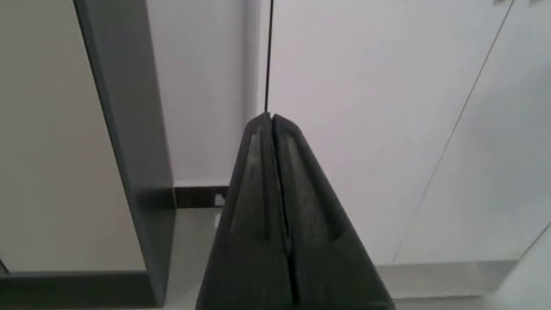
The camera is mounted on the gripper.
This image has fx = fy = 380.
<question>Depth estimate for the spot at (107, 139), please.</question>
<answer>About 15.7 inches.</answer>
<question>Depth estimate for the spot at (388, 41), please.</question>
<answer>About 14.2 inches.</answer>
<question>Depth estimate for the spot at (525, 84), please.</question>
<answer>About 16.4 inches.</answer>
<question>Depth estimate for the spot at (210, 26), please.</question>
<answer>About 22.7 inches.</answer>
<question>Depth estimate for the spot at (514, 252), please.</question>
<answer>About 25.1 inches.</answer>
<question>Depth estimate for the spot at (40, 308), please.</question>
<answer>About 24.6 inches.</answer>
